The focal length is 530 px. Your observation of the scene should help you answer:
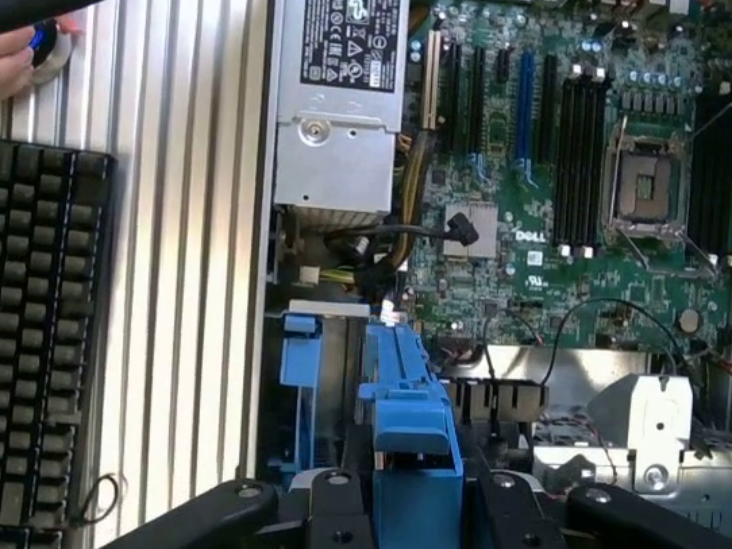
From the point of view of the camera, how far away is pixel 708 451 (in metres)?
0.378

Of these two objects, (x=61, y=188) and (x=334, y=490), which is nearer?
(x=334, y=490)

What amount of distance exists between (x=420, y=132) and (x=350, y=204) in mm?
106

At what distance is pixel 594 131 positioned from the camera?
0.457 meters

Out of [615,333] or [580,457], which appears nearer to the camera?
[580,457]

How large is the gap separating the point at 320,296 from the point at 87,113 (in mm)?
260

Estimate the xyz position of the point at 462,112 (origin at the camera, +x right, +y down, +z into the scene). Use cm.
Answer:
(8.0, -13.4, 44.4)

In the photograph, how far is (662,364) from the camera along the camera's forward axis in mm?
477

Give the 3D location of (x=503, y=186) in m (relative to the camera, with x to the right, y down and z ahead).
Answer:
(0.116, -0.074, 0.450)

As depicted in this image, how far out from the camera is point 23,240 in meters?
0.394

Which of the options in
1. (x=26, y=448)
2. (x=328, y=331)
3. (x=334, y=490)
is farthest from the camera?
(x=26, y=448)

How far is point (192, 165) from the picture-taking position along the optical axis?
1.451ft

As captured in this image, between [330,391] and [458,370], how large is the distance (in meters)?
0.161

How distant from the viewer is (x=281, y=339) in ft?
0.974

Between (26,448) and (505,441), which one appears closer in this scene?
(505,441)

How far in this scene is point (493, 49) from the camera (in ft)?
1.476

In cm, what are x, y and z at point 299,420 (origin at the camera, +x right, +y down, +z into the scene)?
(-4.1, 8.9, 32.0)

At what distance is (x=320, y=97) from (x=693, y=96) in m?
0.370

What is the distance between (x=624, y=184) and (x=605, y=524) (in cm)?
42.5

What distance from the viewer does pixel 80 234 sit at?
0.398 m

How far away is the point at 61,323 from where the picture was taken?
1.293ft

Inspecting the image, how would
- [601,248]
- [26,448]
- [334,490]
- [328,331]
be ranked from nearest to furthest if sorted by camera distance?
[334,490]
[328,331]
[26,448]
[601,248]

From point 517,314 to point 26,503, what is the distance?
16.31 inches
